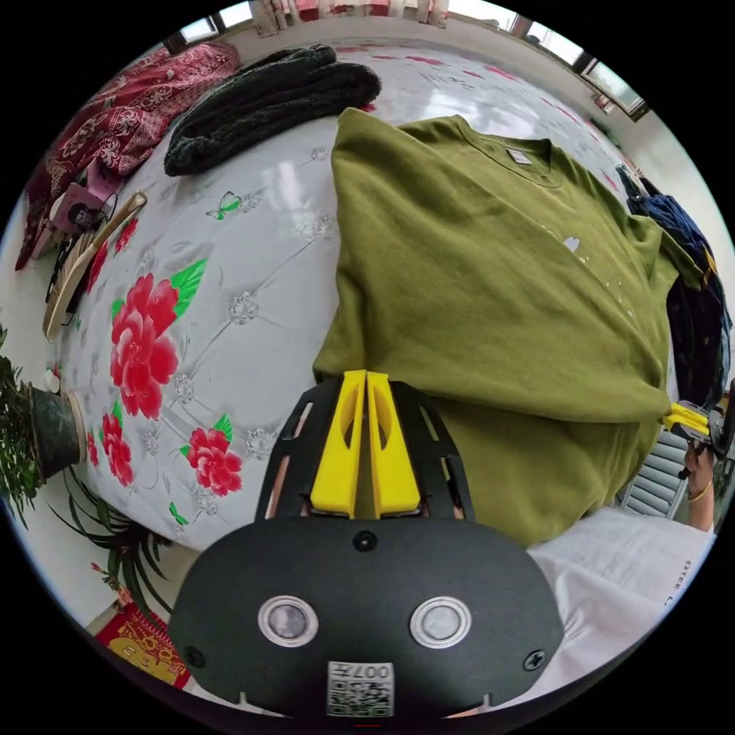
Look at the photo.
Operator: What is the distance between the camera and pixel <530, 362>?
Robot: 16.5 cm or so.
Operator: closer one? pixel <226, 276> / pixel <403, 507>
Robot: That's pixel <403, 507>.
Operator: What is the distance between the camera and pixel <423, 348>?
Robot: Its depth is about 17.2 cm.
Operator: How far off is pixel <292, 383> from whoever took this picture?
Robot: The camera is 18.1 cm from pixel <292, 383>.
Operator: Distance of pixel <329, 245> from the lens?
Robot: It's about 18.0 cm away.
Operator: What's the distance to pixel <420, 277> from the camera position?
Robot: About 15.9 cm.
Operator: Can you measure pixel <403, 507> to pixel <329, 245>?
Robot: They're about 20.9 cm apart.
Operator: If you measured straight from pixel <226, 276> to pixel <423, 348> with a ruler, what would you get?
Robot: That's roughly 20.8 cm.
